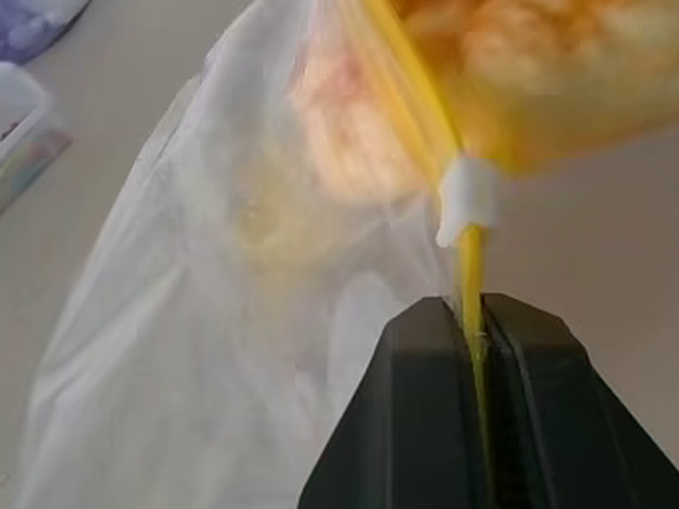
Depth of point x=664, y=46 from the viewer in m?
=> ~0.104 meters
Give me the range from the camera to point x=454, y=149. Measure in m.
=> ~0.099 meters
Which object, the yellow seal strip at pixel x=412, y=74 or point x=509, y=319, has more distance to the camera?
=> the yellow seal strip at pixel x=412, y=74
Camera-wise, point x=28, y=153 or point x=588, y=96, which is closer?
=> point x=588, y=96
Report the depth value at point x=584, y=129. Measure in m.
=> ~0.106 meters
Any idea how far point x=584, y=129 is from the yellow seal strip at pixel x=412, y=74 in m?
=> ~0.025 meters
